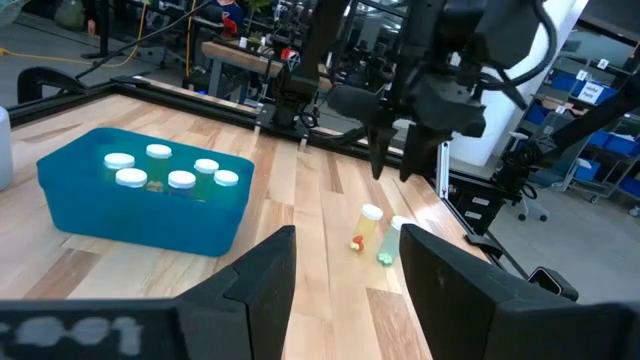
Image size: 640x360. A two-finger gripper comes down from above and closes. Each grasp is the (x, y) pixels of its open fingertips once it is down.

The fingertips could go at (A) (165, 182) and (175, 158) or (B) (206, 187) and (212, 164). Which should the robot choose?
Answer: A

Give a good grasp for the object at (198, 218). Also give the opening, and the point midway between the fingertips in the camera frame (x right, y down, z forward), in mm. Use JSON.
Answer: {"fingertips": [[182, 183], [256, 196]], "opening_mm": 88, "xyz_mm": [-124, 9, 394]}

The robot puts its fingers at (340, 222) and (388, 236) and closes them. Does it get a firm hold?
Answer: No

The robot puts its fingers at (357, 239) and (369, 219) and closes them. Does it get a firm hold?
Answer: Yes

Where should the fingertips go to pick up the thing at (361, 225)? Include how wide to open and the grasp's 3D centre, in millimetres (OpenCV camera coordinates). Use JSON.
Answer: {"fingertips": [[348, 234], [379, 224]], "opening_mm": 67, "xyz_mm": [56, 61, 426]}

